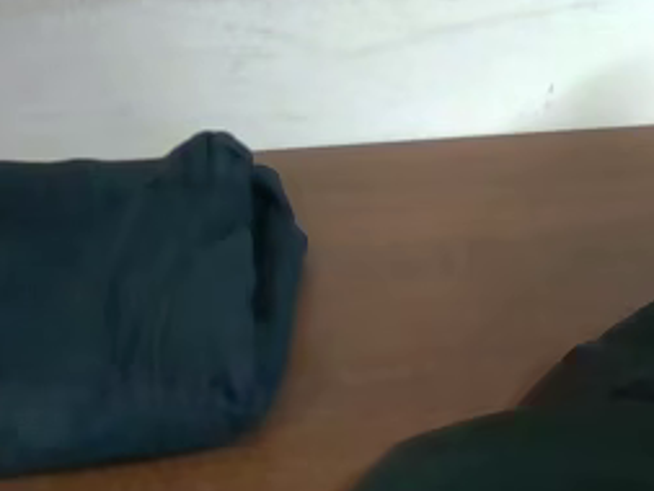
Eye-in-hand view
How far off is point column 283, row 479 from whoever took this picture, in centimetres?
33.9

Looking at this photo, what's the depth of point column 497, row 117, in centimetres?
61.1

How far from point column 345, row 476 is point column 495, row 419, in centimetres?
6.6

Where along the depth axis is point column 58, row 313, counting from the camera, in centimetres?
39.4

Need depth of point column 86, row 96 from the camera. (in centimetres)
61.4

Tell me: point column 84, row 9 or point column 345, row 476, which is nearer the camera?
point column 345, row 476

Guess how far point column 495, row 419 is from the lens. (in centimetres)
34.5

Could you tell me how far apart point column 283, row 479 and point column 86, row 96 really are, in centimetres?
37.0

